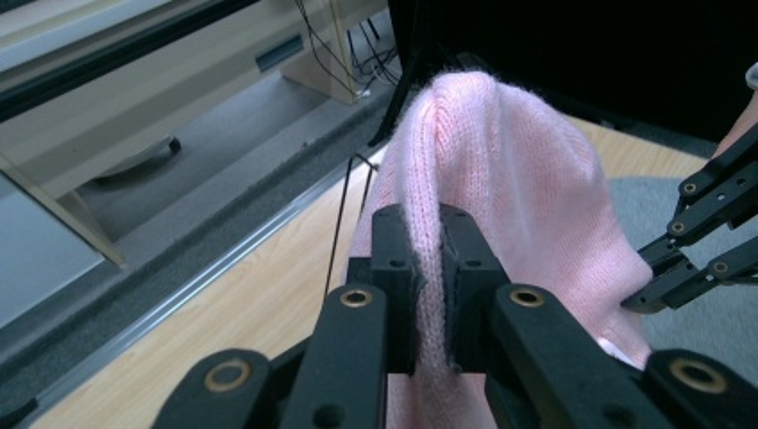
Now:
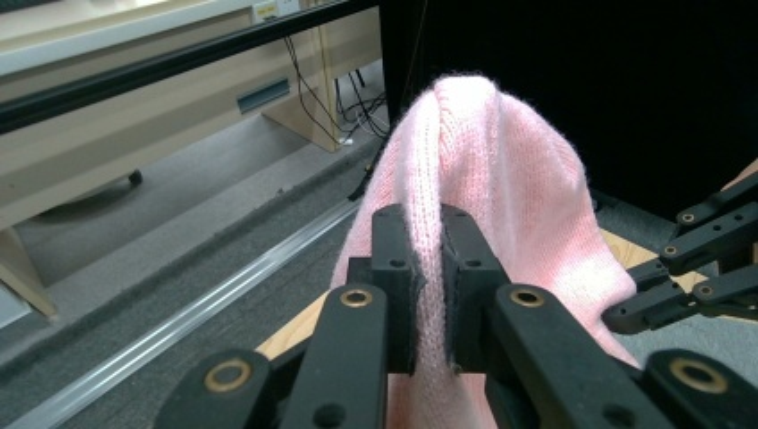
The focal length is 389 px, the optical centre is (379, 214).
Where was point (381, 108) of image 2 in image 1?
[395, 59]
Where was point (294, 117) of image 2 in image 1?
[312, 74]
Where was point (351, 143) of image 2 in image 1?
[368, 95]
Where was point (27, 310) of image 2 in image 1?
[102, 258]
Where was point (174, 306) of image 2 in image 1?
[219, 250]
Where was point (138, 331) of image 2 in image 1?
[192, 272]
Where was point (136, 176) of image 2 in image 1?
[175, 143]
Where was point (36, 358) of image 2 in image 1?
[114, 297]
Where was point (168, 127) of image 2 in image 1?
[197, 90]
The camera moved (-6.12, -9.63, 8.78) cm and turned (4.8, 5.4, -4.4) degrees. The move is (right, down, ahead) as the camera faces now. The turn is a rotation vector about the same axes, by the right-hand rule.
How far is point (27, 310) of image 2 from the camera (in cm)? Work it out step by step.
Match in image 1: (102, 258)
Lens distortion: small
With the camera's turn undone = (102, 258) rotated by (-4.8, -5.4, 4.4) degrees = (35, 271)
Parallax in y = 271 - 310 = -39 px
Pixels from centre = 271 - 214 = 57 px
Depth = (focal length * move down - pixels from centre * move ahead) / parallax = (389 * (-9.63) - 57 * 8.78) / (-39) = (-3746.07 - 500.46) / (-39) = -4246.53 / (-39) = 108.9 cm
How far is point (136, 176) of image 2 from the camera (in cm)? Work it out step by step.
Match in image 1: (175, 143)
Lens distortion: small
With the camera's turn undone = (175, 143) rotated by (-4.8, -5.4, 4.4) degrees = (134, 156)
Parallax in y = 156 - 176 = -20 px
Pixels from centre = 156 - 214 = -58 px
Depth = (focal length * move down - pixels from centre * move ahead) / parallax = (389 * (-9.63) - (-58) * 8.78) / (-20) = (-3746.07 - (-509.24)) / (-20) = -3236.83 / (-20) = 161.8 cm
